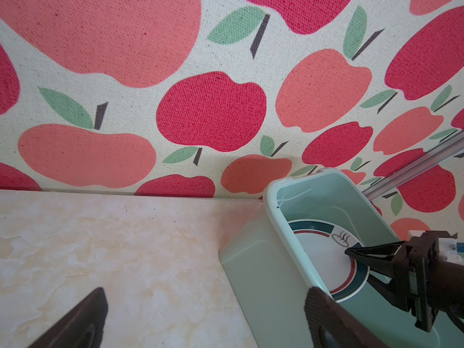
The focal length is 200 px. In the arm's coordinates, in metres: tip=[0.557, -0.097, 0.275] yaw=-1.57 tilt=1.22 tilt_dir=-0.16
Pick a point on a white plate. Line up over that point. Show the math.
White plate: pixel (324, 239)
Where the gripper would land: (129, 347)
Offset right in the image: about 0.288 m
Offset up in the image: about 0.139 m
Image right, in the arm's axes = (cos(yaw), sin(yaw)) = (cos(-1.57), sin(-1.57)) = (0.001, -1.000)
Image up, in the arm's axes = (-sin(yaw), cos(yaw)) = (1.000, 0.001)
Move = offset right * image right + offset up * image up = 0.288 * (0.001, -1.000) + 0.139 * (1.000, 0.001) = (0.139, -0.288) m
New position = tip + move = (0.557, -0.097) + (0.139, -0.288) = (0.696, -0.385) m
Distance to move = sqrt(0.139^2 + (-0.288)^2) = 0.320 m
Lined up before moving (within 0.02 m)? 0.320 >= 0.02, so no
